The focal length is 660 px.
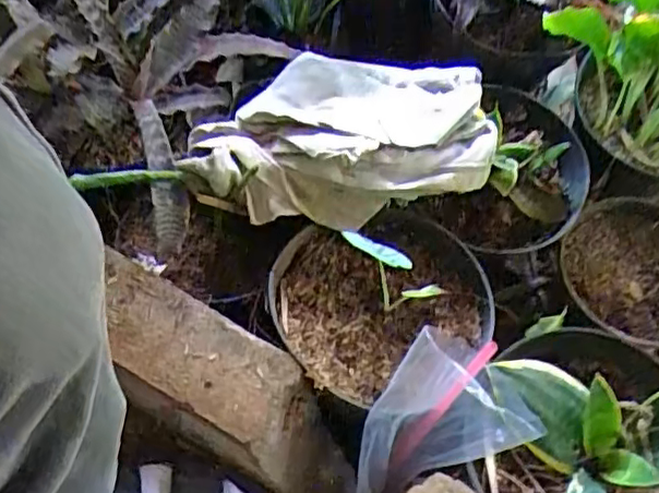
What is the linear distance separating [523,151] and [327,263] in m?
0.21

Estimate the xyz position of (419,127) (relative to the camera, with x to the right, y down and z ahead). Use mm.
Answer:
(81, -107, 592)

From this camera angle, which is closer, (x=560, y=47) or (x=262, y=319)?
(x=262, y=319)

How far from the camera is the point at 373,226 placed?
60.5 centimetres

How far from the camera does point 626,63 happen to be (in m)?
0.58

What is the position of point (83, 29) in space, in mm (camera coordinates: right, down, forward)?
(-204, -180, 549)

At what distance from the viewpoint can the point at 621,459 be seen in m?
0.49

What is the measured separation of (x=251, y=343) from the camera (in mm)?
517

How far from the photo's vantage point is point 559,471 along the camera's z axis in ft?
1.67

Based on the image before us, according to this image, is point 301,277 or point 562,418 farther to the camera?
point 301,277

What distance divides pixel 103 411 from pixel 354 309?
27.6cm

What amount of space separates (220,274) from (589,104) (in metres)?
0.42

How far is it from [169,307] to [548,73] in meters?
0.45

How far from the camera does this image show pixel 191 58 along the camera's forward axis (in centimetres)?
60.7

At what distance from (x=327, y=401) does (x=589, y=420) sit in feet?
0.65

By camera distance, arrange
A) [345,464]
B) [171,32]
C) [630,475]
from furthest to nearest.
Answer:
[171,32] → [345,464] → [630,475]

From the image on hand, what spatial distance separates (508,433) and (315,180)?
248 mm

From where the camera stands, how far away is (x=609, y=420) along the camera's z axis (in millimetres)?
497

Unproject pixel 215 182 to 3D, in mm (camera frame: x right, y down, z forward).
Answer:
(-95, -53, 552)

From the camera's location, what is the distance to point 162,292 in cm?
53.1

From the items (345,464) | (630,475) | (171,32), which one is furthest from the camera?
(171,32)

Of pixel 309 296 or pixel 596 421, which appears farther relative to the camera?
pixel 309 296

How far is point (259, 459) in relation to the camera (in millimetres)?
500
